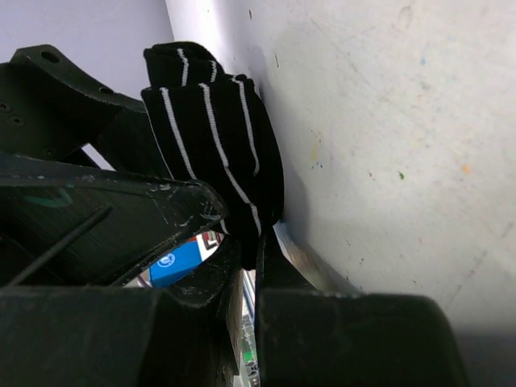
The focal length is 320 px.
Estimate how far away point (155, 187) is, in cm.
9.7
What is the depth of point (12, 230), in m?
0.112
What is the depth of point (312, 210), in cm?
9.9
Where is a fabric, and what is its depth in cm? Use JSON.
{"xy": [210, 124], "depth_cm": 11.1}
